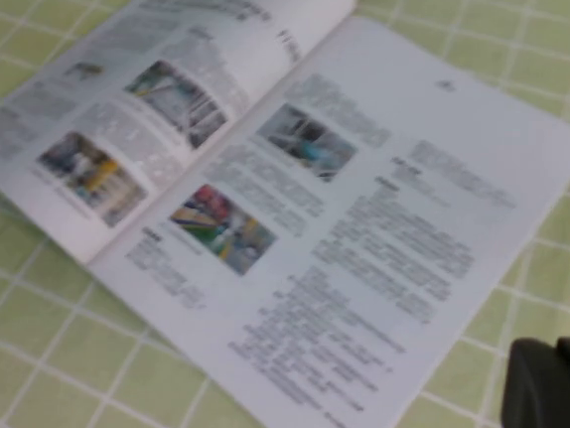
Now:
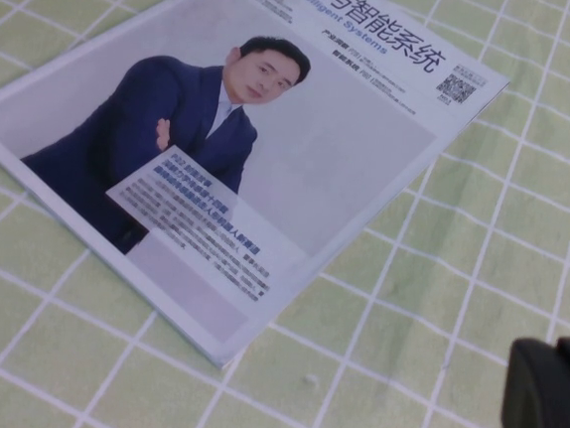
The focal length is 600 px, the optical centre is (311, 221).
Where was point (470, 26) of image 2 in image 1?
[552, 84]
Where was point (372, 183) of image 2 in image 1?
[466, 287]
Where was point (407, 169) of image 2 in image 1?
[501, 265]
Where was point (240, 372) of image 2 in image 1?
out of view
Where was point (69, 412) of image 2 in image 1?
out of view
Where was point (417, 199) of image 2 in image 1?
[515, 298]
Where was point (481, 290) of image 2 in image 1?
out of view
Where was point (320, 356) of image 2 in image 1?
out of view
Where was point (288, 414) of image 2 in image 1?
out of view
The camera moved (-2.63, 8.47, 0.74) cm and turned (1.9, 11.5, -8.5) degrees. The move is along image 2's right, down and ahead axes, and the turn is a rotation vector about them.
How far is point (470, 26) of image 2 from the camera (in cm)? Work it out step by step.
In image 1: (552, 84)
Lens distortion: small
Corrected for the turn = (552, 84) rotated by (-1.9, -11.5, 8.5) degrees = (435, 138)
Disparity in y = 138 - 26 = 112 px
Pixels from centre = 138 - 221 = -83 px
Depth = (focal length * move down - pixels from centre * move ahead) / disparity = (600 * 8.47 - (-83) * 0.74) / 112 = (5082 - (-61.42)) / 112 = 5143.42 / 112 = 45.9 cm
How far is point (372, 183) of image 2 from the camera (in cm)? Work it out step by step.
In image 1: (466, 287)
Lens distortion: small
Corrected for the turn = (466, 287) rotated by (-1.9, -11.5, 8.5) degrees = (331, 318)
Disparity in y = 318 - 183 = 135 px
Pixels from centre = 318 - 221 = 97 px
Depth = (focal length * move down - pixels from centre * move ahead) / disparity = (600 * 8.47 - 97 * 0.74) / 135 = (5082 - 71.78) / 135 = 5010.22 / 135 = 37.1 cm
